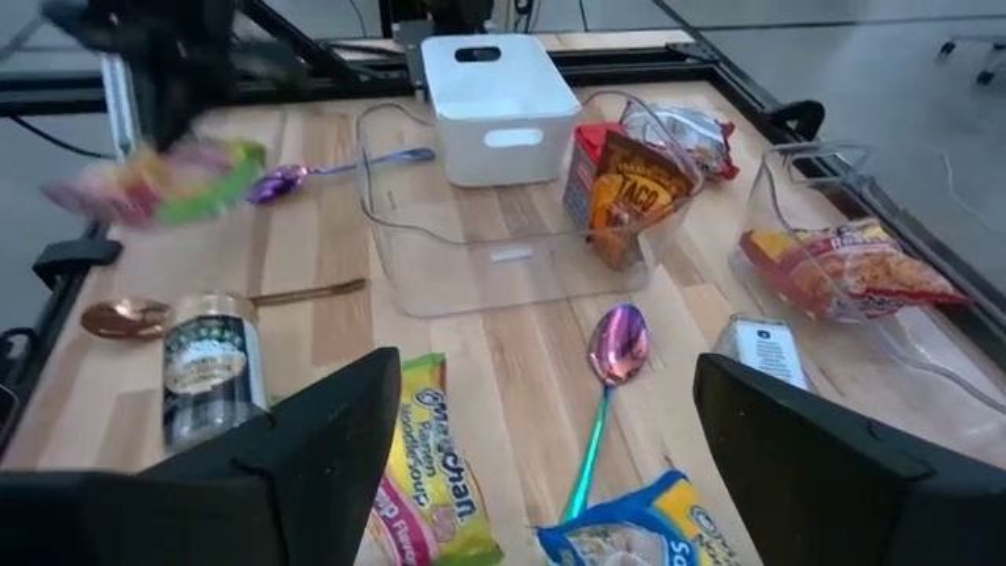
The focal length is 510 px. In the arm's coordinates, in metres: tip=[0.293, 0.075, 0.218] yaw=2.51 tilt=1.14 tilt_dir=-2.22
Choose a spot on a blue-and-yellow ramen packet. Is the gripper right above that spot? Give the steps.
Blue-and-yellow ramen packet: pixel (648, 529)
Going straight down, the gripper lands: below the picture
Gap right in the picture ≈ 0.075 m
Gap up in the picture ≈ 0.038 m
Picture right, in the arm's axes = (cos(yaw), sin(yaw)) = (cos(2.51), sin(2.51)) = (-0.807, 0.590)
Picture up, in the arm's axes = (-sin(yaw), cos(yaw)) = (-0.590, -0.807)
Move = gap right × picture right + gap up × picture up = 0.075 × (-0.807, 0.590) + 0.038 × (-0.590, -0.807) = (-0.083, 0.014) m
New position = tip + move = (0.293, 0.075) + (-0.083, 0.014) = (0.210, 0.089) m
Length of the move = √((-0.083)² + 0.014²) = 0.084 m
Lined up (within 0.02 m)? 0.084 ≥ 0.02, so no
